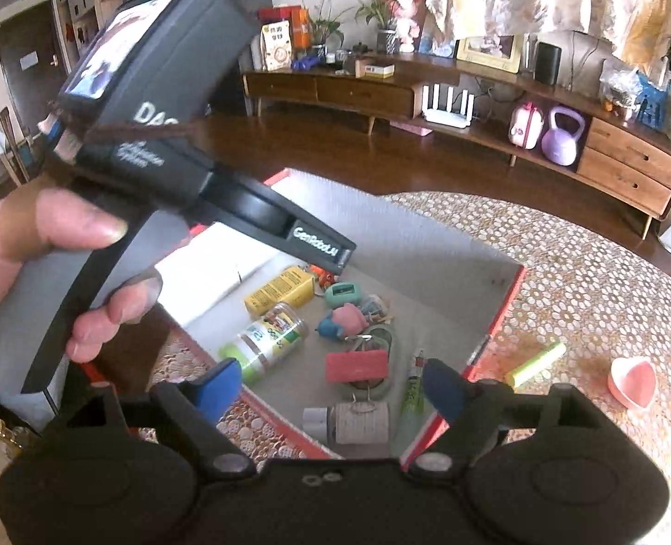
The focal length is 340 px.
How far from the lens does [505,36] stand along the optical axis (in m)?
1.26

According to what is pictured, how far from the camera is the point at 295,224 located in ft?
0.48

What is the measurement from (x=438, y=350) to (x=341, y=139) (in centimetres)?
171.3

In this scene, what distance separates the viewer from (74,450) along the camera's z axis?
0.155 feet

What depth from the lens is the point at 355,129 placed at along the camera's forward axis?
190.5cm

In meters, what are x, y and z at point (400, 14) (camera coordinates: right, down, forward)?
(0.344, -1.372, 1.422)

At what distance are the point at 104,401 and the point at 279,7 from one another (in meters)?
2.40

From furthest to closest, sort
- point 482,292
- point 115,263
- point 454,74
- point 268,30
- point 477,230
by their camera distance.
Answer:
point 268,30 > point 454,74 > point 477,230 > point 482,292 > point 115,263

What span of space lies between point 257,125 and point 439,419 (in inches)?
88.26

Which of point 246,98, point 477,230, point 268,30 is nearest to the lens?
point 477,230

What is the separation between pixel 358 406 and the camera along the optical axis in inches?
10.26

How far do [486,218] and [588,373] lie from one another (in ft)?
0.90

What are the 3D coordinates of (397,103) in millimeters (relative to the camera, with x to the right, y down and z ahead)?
(311, -857, 1571)

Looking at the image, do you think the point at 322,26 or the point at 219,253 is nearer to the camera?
the point at 219,253

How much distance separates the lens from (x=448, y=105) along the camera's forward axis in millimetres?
1580

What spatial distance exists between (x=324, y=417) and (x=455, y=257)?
184mm

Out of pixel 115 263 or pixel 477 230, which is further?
pixel 477 230

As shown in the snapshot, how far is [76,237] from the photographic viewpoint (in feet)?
0.31

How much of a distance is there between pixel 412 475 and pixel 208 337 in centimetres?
33.6

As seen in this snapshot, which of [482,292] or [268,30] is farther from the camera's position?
[268,30]

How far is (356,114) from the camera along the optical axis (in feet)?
6.82

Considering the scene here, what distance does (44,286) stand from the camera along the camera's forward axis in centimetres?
10.1

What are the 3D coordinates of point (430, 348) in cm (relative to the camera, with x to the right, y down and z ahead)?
(9.5, 7.5, 32.8)
